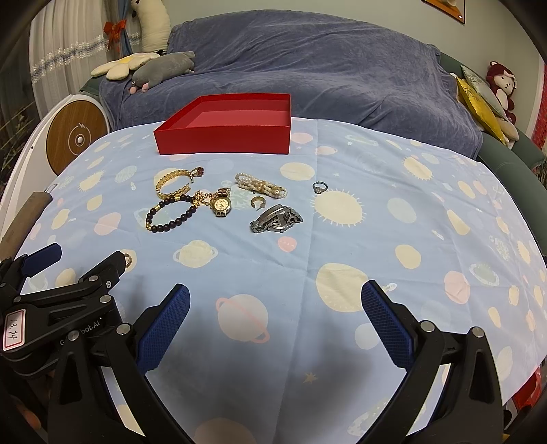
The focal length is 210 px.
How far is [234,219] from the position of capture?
0.765 feet

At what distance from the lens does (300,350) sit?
0.140m

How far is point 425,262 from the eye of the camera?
19.1 cm

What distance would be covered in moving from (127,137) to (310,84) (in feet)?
2.470

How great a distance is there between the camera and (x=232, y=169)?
11.79 inches

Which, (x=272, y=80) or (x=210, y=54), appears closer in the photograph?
(x=272, y=80)

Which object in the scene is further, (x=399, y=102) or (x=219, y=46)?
(x=219, y=46)

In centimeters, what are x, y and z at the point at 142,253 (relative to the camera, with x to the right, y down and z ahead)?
(-14.3, 3.4, 19.6)

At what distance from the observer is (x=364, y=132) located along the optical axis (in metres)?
0.404

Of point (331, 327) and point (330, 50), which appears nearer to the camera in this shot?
point (331, 327)

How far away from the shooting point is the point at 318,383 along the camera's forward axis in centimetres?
12.1

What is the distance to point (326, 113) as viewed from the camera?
0.797m

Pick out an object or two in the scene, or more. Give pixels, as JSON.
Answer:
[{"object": "silver watch band", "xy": [276, 219]}, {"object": "ring", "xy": [198, 171]}]

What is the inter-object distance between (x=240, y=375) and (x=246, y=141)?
1.014 ft

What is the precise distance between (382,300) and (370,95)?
0.985 m

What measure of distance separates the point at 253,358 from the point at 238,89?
3.189ft

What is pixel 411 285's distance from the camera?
0.573 ft

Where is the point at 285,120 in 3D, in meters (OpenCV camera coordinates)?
(0.027, -0.229, 0.437)
